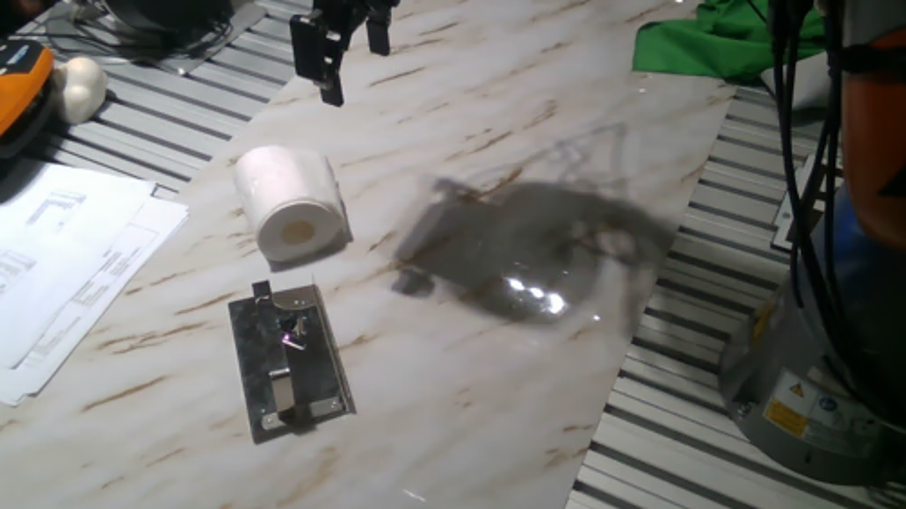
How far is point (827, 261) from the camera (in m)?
0.687
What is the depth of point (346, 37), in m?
0.772
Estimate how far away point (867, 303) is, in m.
0.666
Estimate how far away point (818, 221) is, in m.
0.703
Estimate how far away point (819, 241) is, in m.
0.696
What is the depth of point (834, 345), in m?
0.690
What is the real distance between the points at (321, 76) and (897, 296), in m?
0.523
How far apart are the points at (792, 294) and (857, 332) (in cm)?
6.0
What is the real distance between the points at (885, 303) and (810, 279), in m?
0.058
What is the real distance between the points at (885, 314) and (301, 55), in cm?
54.1
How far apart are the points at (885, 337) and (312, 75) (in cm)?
53.8
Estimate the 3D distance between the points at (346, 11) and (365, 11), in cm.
3.7
